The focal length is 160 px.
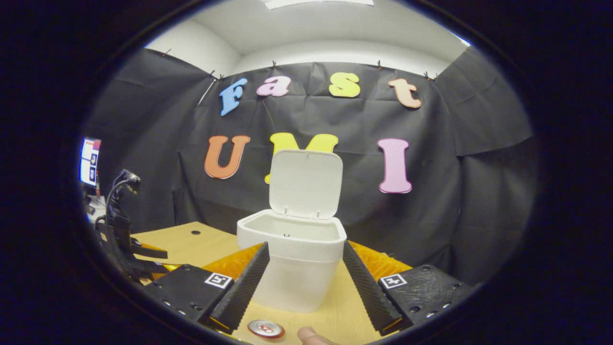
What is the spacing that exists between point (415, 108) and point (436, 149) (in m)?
0.284

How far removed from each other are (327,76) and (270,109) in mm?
443

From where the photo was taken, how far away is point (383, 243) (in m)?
0.637

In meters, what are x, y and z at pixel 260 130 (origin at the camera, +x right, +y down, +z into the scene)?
(-0.269, -0.302, 0.798)

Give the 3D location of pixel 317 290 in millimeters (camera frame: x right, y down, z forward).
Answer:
(19, 260, 232)

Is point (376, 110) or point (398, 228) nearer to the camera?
point (398, 228)

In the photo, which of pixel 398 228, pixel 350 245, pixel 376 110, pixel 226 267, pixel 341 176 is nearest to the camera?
pixel 226 267

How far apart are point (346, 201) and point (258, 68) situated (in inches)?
51.30

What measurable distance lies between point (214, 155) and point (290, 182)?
2.227ft

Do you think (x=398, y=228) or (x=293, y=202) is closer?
(x=293, y=202)

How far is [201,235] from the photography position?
0.622 meters

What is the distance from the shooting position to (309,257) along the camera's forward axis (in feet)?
0.729

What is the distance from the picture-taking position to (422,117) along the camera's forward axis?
1.987ft

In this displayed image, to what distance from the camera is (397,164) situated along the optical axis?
24.56 inches

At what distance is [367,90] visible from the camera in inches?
28.20

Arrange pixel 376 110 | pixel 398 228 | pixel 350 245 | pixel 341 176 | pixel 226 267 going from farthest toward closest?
pixel 376 110 > pixel 398 228 > pixel 341 176 > pixel 350 245 > pixel 226 267

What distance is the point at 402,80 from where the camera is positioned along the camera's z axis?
643 mm

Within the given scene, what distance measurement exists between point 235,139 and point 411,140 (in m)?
0.965

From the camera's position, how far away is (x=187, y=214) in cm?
81.2

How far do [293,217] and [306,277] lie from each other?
201 millimetres

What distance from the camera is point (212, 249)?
1.724 ft

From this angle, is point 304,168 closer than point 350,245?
No

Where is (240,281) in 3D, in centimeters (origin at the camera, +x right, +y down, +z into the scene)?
(-4.3, 7.5, 6.9)
